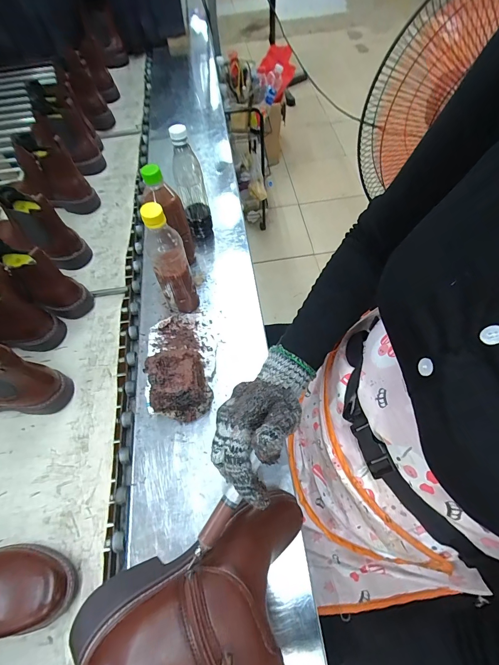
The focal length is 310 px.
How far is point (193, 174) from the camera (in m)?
0.593
